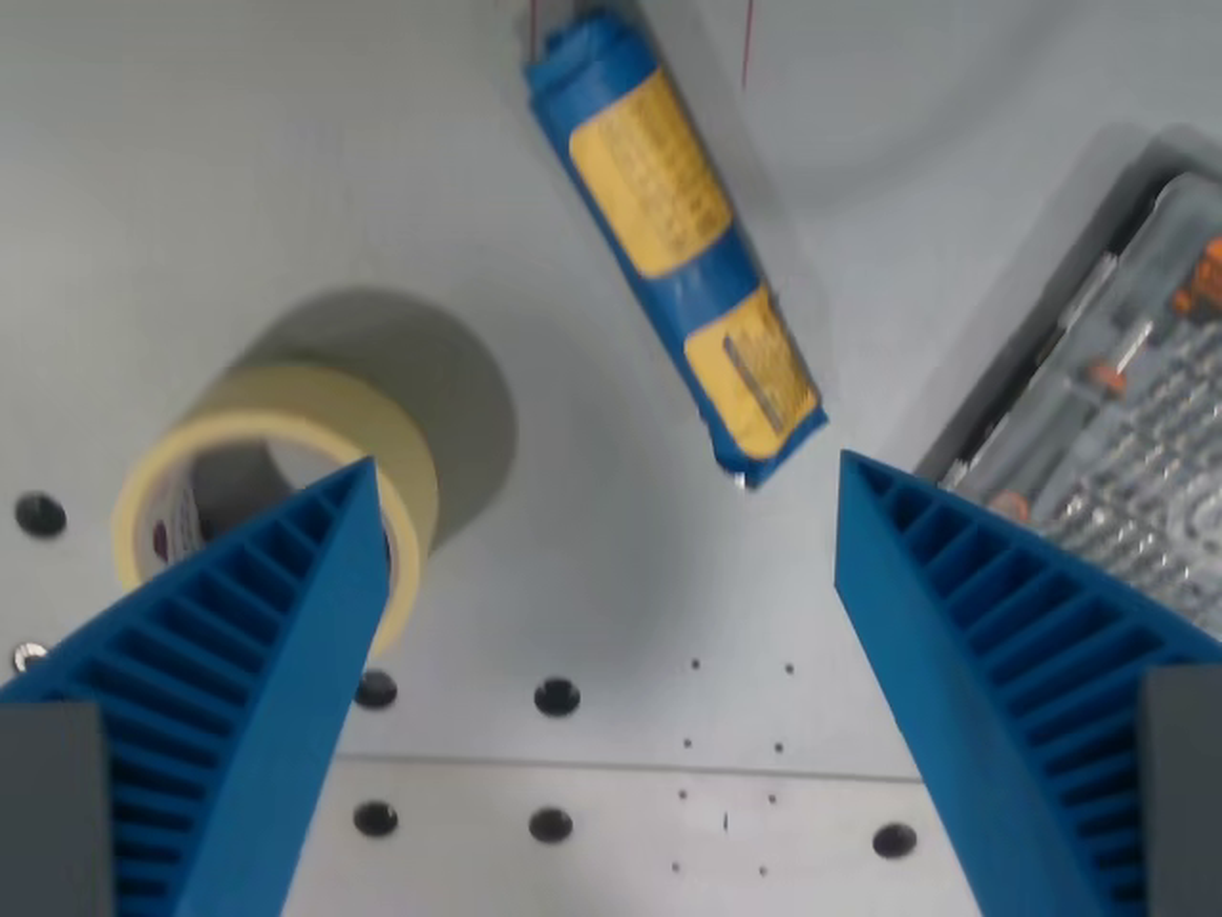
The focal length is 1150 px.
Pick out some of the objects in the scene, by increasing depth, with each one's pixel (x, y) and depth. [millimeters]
- blue and yellow tube: [613, 117], 328 mm
- beige masking tape roll: [325, 415], 353 mm
- clear plastic case: [1112, 451], 383 mm

